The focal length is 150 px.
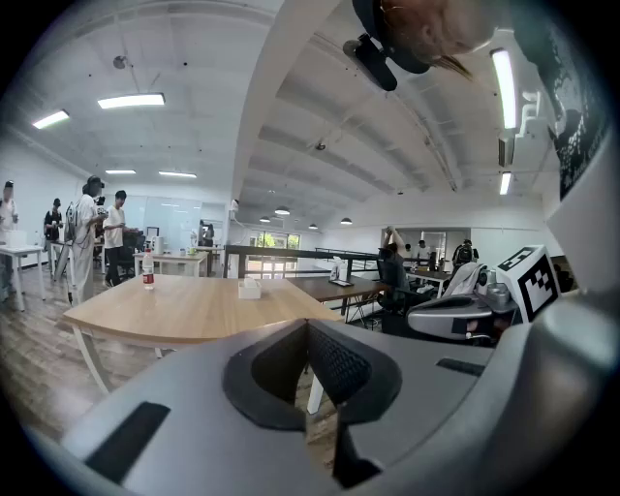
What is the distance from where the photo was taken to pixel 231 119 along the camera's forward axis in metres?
2.35

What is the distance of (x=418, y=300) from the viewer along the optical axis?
1.21 m

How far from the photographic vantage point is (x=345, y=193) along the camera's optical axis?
18.366 feet

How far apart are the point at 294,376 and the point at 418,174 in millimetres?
5514

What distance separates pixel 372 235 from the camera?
5.61m

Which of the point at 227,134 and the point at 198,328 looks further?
the point at 227,134

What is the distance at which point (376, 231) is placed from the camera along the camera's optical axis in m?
5.54

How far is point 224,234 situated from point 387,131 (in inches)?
225.26

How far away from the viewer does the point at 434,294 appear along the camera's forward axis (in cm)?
346.1

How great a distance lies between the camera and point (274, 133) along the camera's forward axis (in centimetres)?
292.6

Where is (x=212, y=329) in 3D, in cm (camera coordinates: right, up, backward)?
(-32.2, -27.7, -40.1)

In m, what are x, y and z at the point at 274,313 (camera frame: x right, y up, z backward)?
(-0.152, -0.295, -0.612)

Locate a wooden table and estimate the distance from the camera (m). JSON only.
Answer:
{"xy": [194, 310], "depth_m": 0.489}

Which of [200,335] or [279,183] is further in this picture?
[279,183]

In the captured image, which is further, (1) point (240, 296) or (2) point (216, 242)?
(2) point (216, 242)

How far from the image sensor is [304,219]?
5.83 meters

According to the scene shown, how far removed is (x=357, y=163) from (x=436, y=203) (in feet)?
10.40

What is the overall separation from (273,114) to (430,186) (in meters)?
5.35
